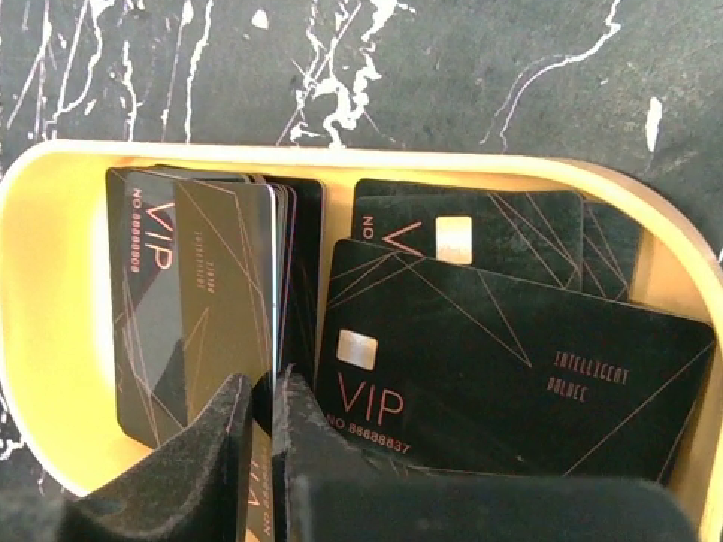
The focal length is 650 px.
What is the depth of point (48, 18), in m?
0.222
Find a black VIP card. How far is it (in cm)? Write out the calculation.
Position in the image: (495, 374)
Endpoints: (323, 338), (685, 421)
Apparent size = sqrt((685 - 323)^2 + (421 - 338)^2) = 371 px
Real size ≈ 8.5 cm
Distance from the camera = focal length * real size / apparent size = 650 * 8.5 / 371 = 14.9 cm
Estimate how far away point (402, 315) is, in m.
0.160
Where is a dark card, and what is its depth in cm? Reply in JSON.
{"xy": [610, 229], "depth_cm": 13.1}
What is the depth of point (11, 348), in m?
0.200
